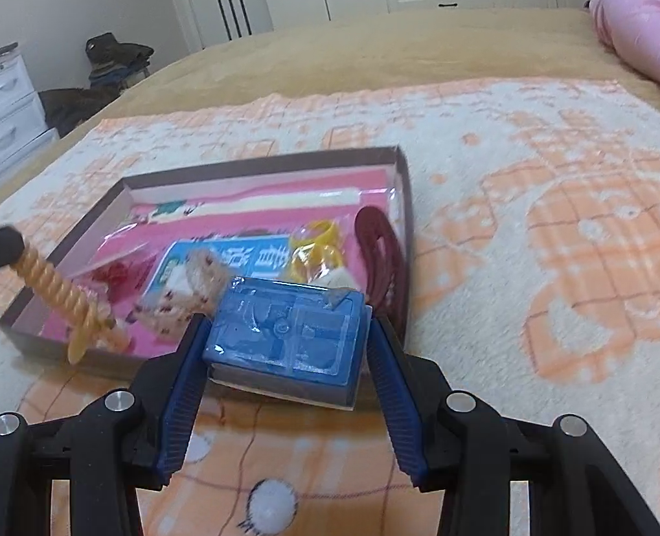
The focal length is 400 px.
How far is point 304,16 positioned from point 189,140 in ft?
7.409

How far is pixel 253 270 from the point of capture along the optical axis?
290mm

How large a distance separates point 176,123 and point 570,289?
2.087ft

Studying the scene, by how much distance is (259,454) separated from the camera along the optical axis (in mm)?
185

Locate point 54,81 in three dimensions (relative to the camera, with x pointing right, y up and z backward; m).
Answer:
(-1.544, 1.024, -1.660)

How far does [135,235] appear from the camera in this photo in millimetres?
361

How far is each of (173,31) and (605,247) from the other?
3.508 metres

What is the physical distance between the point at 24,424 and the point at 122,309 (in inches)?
9.52

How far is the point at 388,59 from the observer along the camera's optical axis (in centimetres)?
73.2

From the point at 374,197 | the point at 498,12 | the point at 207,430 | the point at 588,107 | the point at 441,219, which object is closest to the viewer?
the point at 207,430

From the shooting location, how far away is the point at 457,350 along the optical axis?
0.212 metres

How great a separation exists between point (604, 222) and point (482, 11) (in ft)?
4.392

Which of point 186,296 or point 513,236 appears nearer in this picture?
point 186,296

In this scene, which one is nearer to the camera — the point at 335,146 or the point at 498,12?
the point at 335,146

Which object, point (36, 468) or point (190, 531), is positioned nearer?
point (36, 468)

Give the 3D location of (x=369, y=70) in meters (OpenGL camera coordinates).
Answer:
(0.080, 0.363, -0.674)

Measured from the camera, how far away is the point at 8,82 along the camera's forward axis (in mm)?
1097

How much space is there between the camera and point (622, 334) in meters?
0.186

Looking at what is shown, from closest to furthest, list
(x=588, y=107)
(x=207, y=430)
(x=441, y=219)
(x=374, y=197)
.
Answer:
(x=207, y=430)
(x=441, y=219)
(x=374, y=197)
(x=588, y=107)

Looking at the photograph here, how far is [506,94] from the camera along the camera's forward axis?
48.4 centimetres

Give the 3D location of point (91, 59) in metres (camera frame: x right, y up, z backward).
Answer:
(-1.458, 1.267, -1.875)

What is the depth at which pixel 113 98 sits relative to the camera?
1554mm

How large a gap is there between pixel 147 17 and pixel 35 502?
130.23 inches
